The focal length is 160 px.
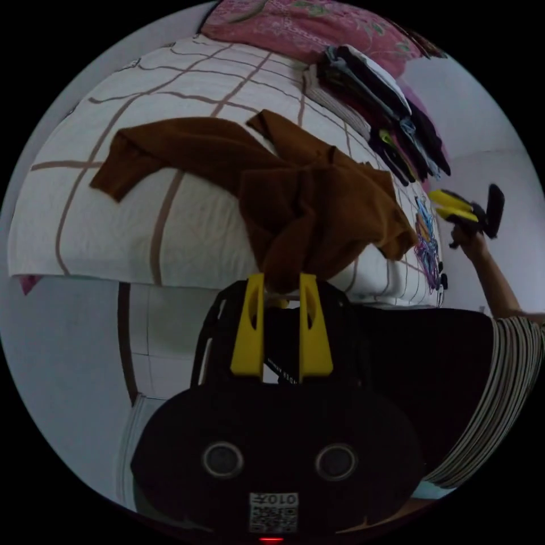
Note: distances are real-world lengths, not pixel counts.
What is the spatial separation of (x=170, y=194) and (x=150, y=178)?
0.041 meters

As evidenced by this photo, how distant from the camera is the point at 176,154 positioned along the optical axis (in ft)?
0.478

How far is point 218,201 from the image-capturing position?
0.604 ft

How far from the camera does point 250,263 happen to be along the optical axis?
21.3 centimetres

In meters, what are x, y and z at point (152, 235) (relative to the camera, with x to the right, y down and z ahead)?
(-0.144, -0.052, 0.153)

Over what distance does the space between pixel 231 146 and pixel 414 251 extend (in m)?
0.770

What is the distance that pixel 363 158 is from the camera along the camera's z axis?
384 mm

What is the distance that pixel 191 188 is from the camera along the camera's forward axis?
0.557 feet

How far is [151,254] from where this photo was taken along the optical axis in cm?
15.6

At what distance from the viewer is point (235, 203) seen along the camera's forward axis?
7.55 inches

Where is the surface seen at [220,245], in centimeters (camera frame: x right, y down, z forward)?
(-6.7, -4.2, 19.1)

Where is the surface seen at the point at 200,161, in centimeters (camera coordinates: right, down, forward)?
(-9.5, -15.3, 16.1)

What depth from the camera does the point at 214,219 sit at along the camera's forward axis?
184 mm

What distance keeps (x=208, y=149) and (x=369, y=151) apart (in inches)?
23.94

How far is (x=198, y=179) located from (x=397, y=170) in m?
0.828

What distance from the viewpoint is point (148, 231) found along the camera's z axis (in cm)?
15.0
